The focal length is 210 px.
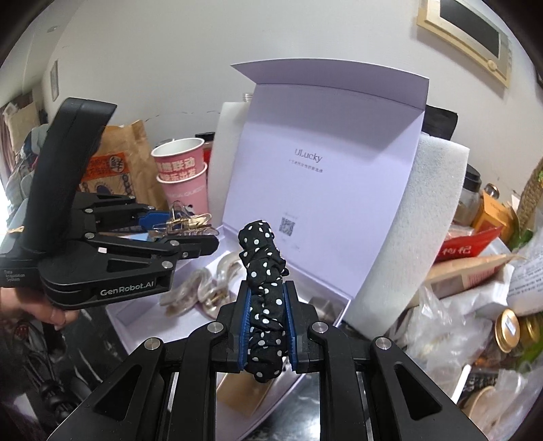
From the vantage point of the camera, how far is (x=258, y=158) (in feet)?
0.876

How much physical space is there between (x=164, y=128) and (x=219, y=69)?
297 mm

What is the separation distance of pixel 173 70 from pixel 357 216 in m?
0.643

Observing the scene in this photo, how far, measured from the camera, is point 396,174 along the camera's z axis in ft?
0.564

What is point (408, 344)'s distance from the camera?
0.519ft

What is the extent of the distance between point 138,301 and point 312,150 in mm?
300

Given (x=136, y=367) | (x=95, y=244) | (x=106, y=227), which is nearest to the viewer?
(x=136, y=367)

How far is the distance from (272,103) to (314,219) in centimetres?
16.3

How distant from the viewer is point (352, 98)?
0.592 feet

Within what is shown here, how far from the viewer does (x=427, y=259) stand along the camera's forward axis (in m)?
0.160

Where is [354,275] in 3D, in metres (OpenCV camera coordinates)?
(0.097, 0.050, 0.217)

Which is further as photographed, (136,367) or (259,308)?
(259,308)

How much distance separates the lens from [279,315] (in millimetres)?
97

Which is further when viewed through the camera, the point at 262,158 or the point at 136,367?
the point at 262,158

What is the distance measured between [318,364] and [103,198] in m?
0.209

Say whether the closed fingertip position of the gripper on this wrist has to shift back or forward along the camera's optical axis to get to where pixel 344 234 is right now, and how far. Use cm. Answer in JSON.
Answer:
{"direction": "forward", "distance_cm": 8.7}

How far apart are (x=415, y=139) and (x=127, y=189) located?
41.9cm

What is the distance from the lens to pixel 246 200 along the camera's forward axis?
0.291 meters

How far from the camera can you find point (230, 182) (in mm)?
304

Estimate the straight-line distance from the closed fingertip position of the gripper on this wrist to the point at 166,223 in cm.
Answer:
11.4

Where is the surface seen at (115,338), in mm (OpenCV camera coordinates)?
(-226, 159, 219)

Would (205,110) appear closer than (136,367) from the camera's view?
No

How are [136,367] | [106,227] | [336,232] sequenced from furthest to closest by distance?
[336,232]
[106,227]
[136,367]

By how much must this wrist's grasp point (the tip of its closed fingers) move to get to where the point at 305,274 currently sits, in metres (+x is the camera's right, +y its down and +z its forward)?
(0.047, 0.017, 0.125)

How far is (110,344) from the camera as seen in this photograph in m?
0.209

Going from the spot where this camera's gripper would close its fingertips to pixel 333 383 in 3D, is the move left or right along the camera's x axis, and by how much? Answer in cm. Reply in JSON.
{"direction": "right", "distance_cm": 1.8}

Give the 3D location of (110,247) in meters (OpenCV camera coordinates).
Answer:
(-0.098, 0.010, 0.103)
